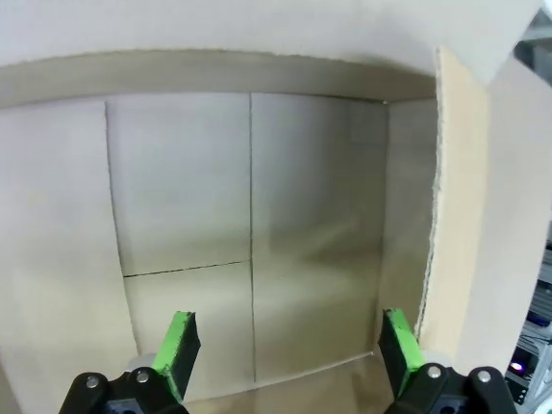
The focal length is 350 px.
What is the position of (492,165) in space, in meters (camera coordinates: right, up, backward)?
(0.260, 0.051, -0.358)

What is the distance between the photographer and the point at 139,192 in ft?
0.730

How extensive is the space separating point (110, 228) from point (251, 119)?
12.5 cm

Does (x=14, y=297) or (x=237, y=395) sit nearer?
(x=14, y=297)

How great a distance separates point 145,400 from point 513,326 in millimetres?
589

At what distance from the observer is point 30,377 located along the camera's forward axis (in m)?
0.206

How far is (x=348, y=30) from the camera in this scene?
133 mm

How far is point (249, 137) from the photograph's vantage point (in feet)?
0.803

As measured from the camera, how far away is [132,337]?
0.235 metres

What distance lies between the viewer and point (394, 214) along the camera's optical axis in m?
0.292

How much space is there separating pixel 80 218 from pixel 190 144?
0.300 ft

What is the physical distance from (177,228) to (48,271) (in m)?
0.101

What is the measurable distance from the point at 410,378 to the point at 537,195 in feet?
1.580

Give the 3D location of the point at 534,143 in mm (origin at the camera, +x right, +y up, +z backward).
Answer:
(372, 92, -397)

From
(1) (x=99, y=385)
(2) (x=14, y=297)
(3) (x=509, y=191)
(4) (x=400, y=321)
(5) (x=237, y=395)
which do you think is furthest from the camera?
(3) (x=509, y=191)

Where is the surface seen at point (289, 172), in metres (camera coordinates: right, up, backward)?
(0.011, 0.026, -0.261)

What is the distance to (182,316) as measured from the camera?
134mm

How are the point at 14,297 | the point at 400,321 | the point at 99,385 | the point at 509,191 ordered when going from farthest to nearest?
the point at 509,191 > the point at 14,297 > the point at 400,321 > the point at 99,385

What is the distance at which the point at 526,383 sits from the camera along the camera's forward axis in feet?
3.499

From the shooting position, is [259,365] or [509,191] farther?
[509,191]

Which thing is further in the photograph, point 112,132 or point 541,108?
point 541,108

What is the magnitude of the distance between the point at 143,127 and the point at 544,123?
1.769 ft

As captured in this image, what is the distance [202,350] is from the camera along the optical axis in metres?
0.258
